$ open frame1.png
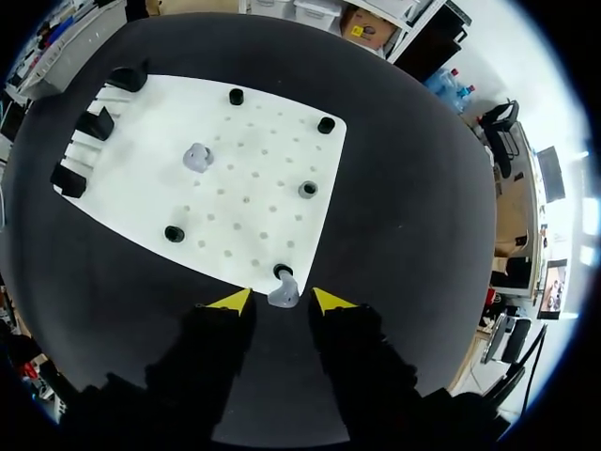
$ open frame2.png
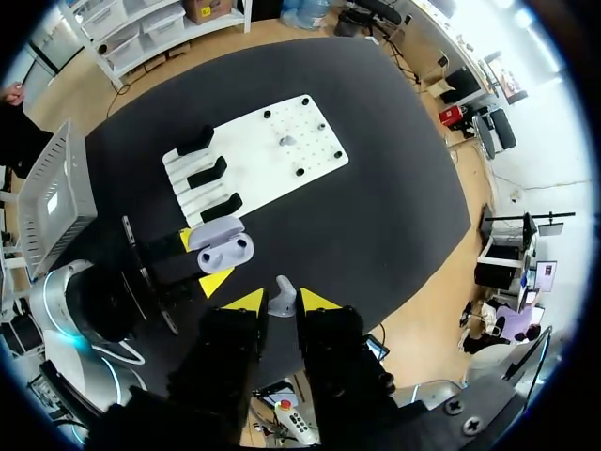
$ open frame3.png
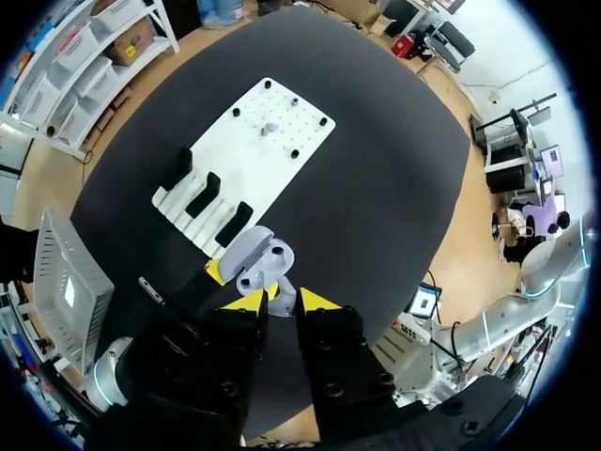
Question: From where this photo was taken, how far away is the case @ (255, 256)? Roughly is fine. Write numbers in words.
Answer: thirteen centimetres

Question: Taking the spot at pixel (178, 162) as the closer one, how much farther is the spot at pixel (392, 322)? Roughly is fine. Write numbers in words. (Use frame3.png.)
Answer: seven centimetres

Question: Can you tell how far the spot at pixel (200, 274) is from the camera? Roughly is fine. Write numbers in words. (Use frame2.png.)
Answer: sixteen centimetres

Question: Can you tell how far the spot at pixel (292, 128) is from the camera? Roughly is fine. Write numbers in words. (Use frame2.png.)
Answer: thirty-two centimetres

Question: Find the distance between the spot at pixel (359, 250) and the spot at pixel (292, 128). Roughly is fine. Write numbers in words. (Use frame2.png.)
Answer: twenty-five centimetres

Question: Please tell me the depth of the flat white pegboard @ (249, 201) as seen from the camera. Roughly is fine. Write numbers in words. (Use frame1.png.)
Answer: fourteen centimetres

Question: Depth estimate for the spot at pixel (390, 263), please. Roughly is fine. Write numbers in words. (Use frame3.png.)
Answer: thirty-two centimetres

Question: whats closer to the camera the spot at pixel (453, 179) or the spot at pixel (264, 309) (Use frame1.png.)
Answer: the spot at pixel (264, 309)

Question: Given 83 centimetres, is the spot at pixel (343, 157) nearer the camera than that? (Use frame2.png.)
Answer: yes

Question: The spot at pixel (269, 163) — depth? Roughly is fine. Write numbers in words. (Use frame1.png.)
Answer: fifteen centimetres

